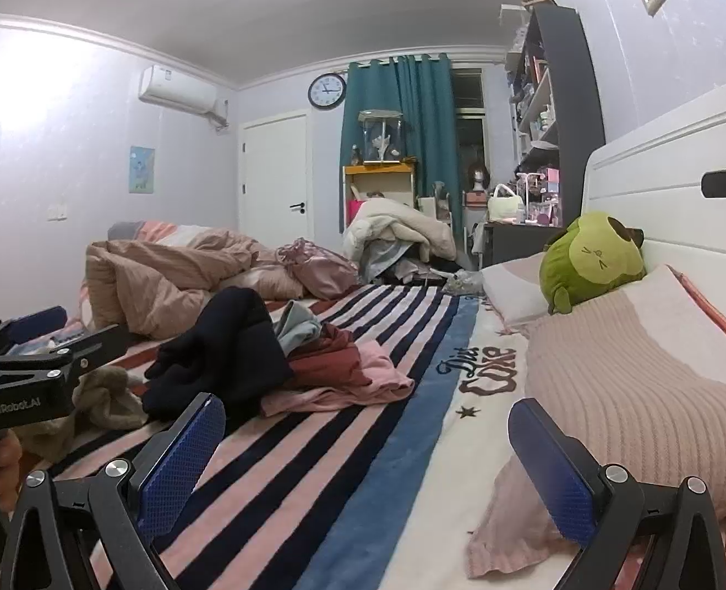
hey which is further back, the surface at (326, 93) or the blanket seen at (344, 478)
Looks like the surface at (326, 93).
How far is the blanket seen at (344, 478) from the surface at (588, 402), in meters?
About 0.279 m apart.
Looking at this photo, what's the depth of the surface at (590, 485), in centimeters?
The depth is 6.2 cm.
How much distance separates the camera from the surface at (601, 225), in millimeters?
It's roughly 675 mm from the lens.
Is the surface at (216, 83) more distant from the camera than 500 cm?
Nope.
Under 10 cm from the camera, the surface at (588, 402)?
Nope.
